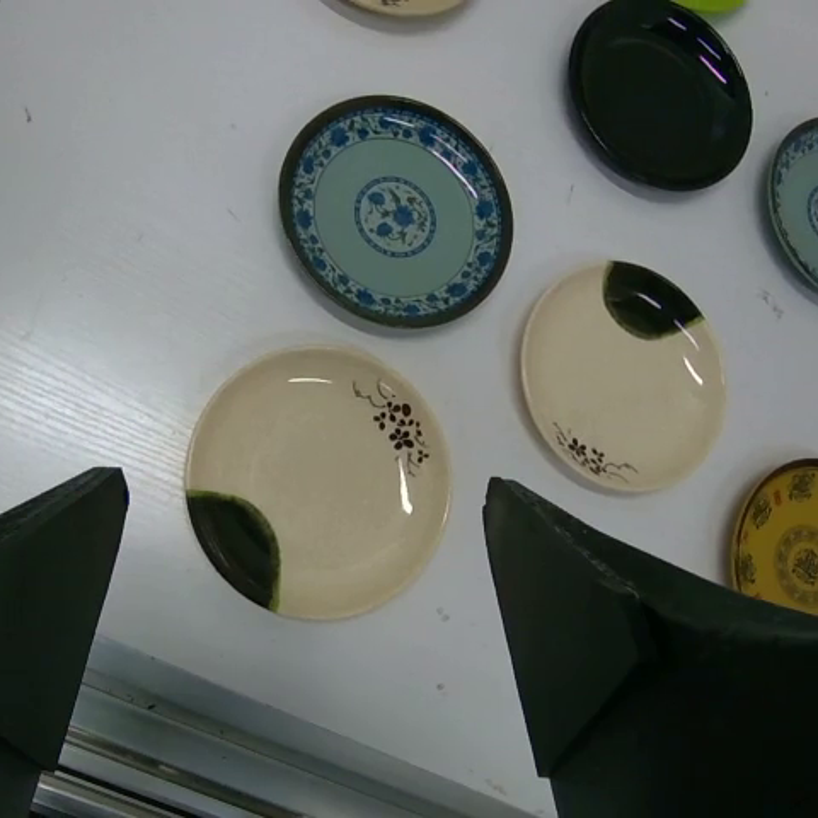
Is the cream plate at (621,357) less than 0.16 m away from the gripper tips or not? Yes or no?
no

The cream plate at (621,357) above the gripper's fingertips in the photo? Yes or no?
yes

